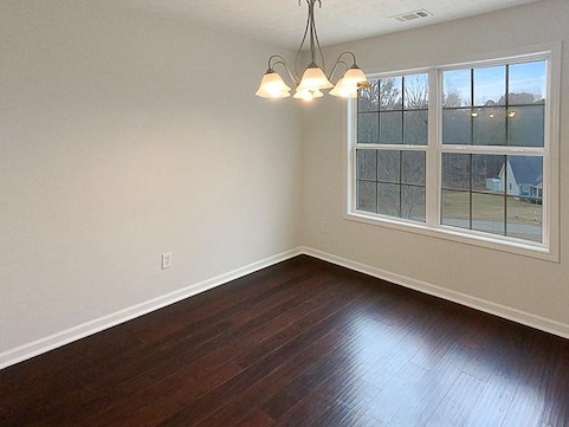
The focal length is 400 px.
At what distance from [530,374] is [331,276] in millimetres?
2098

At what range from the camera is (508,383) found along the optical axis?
240 centimetres

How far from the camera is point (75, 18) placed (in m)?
2.83

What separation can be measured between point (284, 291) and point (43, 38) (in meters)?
2.75

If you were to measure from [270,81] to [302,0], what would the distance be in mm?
1167

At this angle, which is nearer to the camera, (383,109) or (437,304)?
(437,304)

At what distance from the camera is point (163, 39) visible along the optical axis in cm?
335

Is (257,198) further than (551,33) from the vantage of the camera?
Yes

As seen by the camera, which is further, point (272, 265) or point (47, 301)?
point (272, 265)

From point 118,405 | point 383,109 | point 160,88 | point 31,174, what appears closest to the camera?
point 118,405

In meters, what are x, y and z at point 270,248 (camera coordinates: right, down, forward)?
(-0.16, 0.41, 4.61)

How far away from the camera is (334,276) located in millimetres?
4270

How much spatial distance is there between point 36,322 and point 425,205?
134 inches

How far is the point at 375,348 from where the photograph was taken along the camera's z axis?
283cm

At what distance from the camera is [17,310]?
271 cm

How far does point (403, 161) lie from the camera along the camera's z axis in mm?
4041

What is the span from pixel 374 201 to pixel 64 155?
296 cm

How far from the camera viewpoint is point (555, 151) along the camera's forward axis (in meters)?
2.91

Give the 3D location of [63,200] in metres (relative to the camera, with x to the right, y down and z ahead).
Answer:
(-1.58, -0.09, 2.88)

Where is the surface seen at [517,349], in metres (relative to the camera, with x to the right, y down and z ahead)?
(1.66, 0.97, 2.79)

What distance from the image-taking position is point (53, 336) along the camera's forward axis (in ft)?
9.48

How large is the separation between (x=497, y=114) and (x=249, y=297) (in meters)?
2.68

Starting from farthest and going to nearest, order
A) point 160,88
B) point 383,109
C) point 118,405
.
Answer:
point 383,109 → point 160,88 → point 118,405
